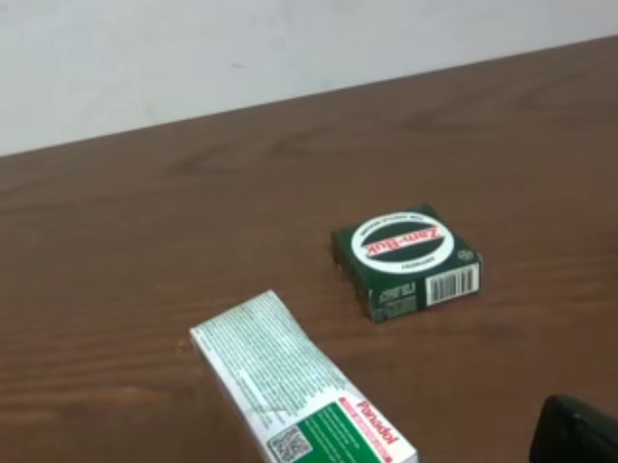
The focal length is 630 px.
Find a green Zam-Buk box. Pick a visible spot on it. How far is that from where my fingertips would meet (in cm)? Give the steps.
Where the fingertips would meet: pixel (214, 431), depth ~ 9.5 cm
Green Zam-Buk box: pixel (412, 265), depth ~ 33.5 cm
Ahead = object depth - fingertip depth = 33.5 - 9.5 = 24.0 cm
Right of the fingertips ~ 10.3 cm
Down from the fingertips ~ -0.4 cm
Straight-line distance = sqrt(ahead**2 + right**2 + down**2) = sqrt(24.0**2 + 10.3**2 + (-0.4)**2) = 26.1 cm
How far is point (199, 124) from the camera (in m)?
0.605
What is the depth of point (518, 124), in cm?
48.6
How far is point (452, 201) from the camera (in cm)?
41.8
